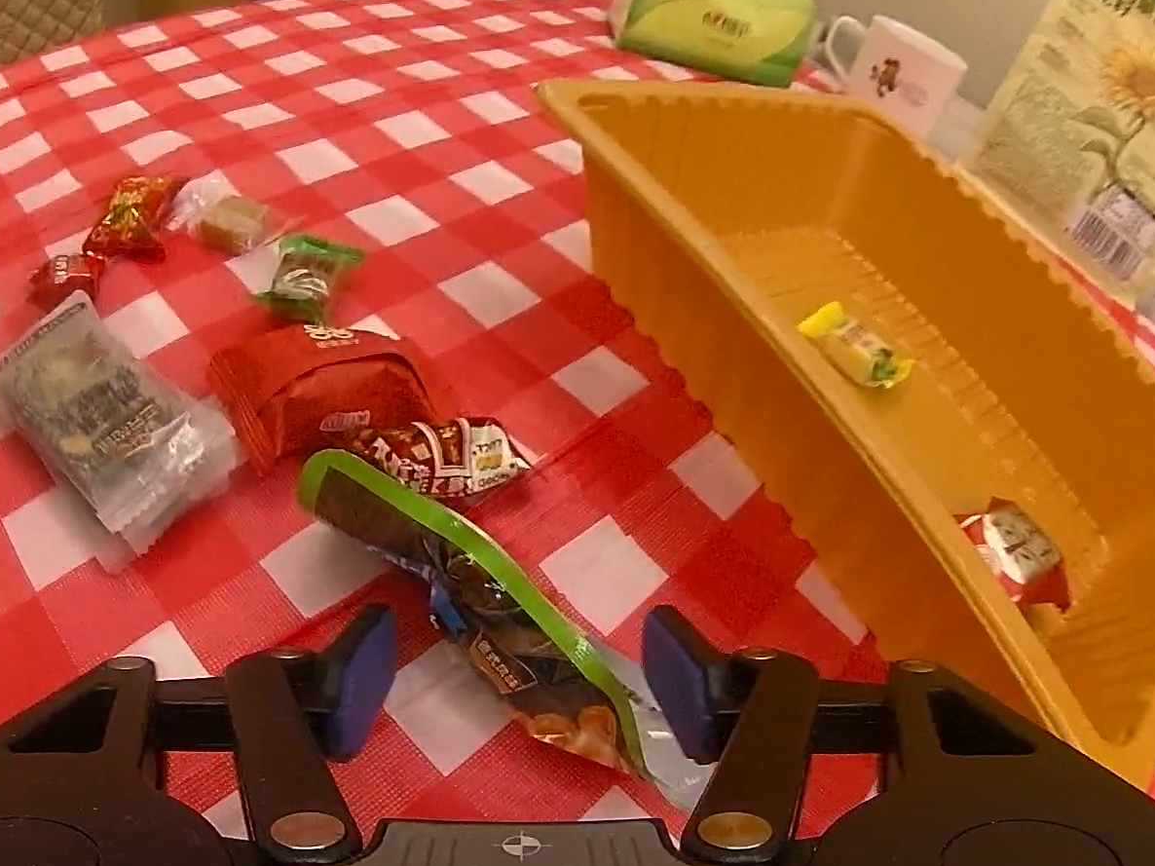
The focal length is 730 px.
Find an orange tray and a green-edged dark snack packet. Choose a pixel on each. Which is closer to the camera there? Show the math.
Orange tray: at (735, 209), depth: about 30.1 cm
Green-edged dark snack packet: at (513, 635), depth: about 14.9 cm
Compare the depths: 14.9 < 30.1
Closer: green-edged dark snack packet
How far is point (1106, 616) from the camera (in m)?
0.194
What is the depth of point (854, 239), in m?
0.331
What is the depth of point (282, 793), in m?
0.062
